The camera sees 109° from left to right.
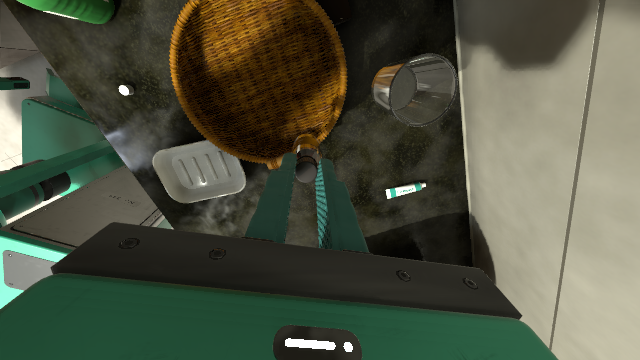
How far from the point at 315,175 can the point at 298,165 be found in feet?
0.058

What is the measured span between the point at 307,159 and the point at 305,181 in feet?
0.065

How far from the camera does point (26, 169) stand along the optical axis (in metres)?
0.509

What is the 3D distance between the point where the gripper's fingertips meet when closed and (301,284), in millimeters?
149

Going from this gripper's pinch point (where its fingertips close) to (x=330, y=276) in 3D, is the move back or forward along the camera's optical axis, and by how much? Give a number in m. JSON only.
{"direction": "back", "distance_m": 0.139}

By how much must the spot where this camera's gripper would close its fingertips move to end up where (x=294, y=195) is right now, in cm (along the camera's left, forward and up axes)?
(3.1, 18.5, -3.7)

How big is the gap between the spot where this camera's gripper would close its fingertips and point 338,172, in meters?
0.176

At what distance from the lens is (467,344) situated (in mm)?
57

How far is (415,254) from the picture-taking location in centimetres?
46.0

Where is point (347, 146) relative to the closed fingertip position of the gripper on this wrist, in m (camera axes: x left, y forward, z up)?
(-0.055, 0.154, 0.042)

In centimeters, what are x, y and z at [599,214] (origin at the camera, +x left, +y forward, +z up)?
(-24.5, 20.2, -3.0)

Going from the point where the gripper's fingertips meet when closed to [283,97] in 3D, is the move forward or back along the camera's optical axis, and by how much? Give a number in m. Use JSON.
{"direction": "forward", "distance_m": 0.114}

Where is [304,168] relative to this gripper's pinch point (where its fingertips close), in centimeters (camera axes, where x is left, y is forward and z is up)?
(0.1, -0.7, 0.0)

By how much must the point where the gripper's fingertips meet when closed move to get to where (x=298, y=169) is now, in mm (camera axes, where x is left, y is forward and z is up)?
(7, -7, -1)

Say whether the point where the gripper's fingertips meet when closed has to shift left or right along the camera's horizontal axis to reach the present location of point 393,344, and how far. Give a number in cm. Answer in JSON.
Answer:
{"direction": "right", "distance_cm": 2.9}

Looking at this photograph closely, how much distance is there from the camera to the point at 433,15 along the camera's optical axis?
0.295m

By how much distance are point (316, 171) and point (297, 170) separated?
0.054ft

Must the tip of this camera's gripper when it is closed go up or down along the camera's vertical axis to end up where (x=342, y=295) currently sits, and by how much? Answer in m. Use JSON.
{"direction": "down", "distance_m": 0.042}

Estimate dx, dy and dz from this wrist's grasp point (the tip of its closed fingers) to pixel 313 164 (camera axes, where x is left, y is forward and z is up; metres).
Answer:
(-0.007, -0.008, 0.003)

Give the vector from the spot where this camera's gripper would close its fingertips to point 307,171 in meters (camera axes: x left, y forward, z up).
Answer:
(-0.001, -0.006, -0.003)
